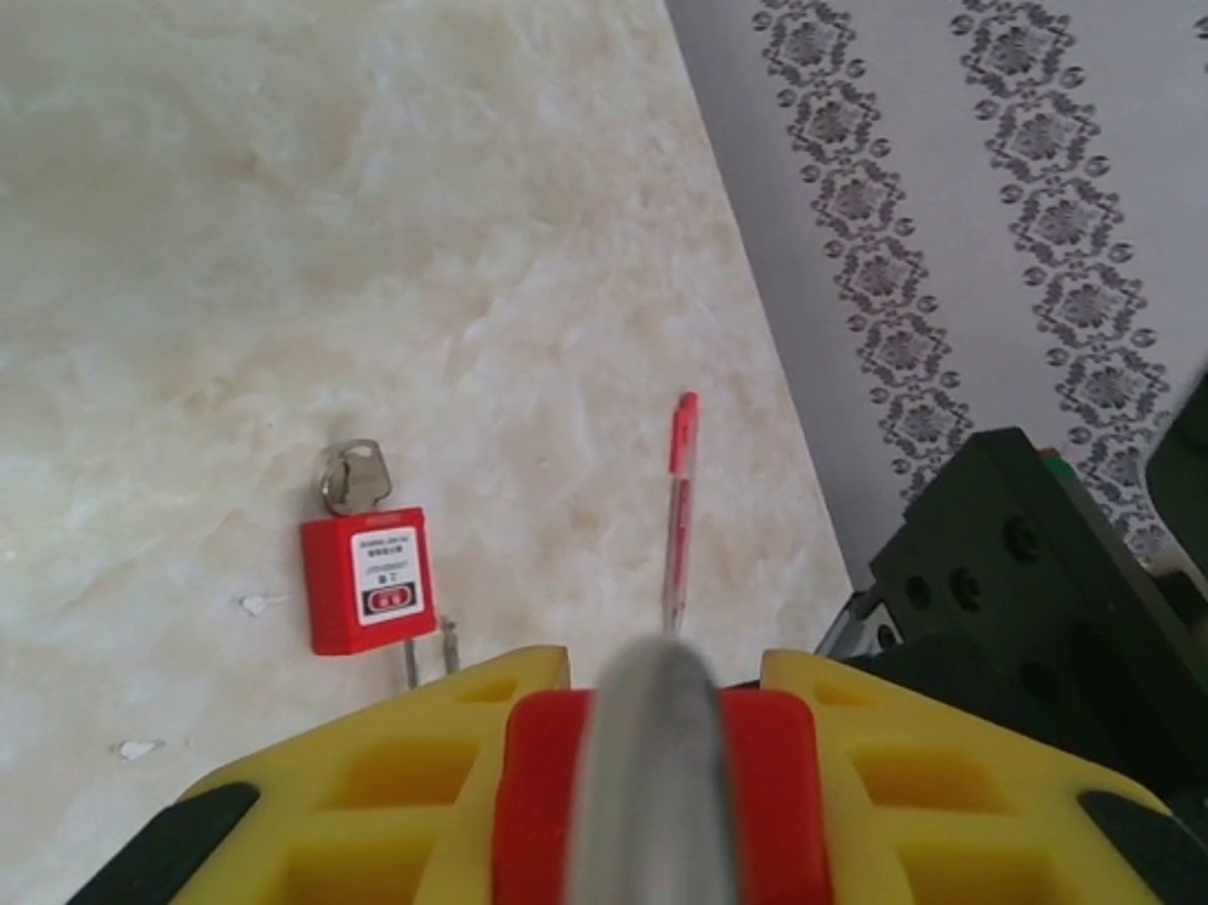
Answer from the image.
Of right or left, which half of the picture lacks the worktop at (228, 168)?

right

Does the worktop at (228, 168) lie within pixel columns 0 to width / 2?

yes

To approach the silver key at (357, 480), should a gripper at the image's centre head right or left in the picture?

left

